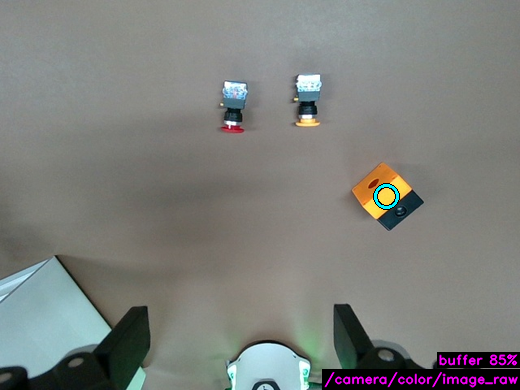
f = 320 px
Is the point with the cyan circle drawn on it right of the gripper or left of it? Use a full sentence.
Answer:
For alignment with the point with the cyan circle drawn on it, the direction of travel is right.
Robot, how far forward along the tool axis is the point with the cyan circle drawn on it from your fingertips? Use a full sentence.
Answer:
The along-axis distance from the fingertips to the point with the cyan circle drawn on it works out to 12.6 inches.
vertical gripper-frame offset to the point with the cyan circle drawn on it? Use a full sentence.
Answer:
In the gripper frame, the point with the cyan circle drawn on it's up/down displacement from the approach line is 0.9 inches up.
